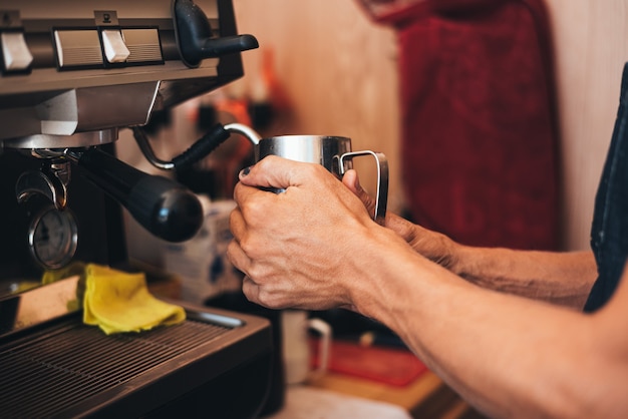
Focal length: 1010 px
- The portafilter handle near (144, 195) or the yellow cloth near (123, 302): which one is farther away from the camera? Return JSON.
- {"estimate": "yellow cloth"}
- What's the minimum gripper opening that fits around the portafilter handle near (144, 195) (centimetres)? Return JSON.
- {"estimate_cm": 4.1}
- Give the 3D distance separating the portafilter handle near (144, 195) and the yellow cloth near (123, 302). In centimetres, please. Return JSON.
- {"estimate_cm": 25.2}
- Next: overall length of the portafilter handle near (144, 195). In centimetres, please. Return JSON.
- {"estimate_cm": 13.3}
